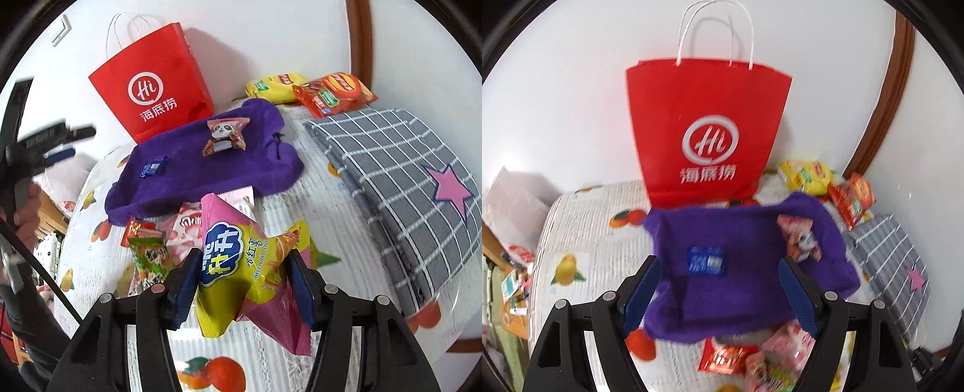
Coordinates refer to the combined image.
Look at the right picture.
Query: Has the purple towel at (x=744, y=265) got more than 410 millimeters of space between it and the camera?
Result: nope
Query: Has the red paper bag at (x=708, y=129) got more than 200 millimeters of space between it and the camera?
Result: yep
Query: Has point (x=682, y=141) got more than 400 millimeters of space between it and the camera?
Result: nope
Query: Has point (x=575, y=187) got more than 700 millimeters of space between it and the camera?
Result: nope
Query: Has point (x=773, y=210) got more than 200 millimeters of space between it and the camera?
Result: yep
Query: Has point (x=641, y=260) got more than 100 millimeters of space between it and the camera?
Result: yep
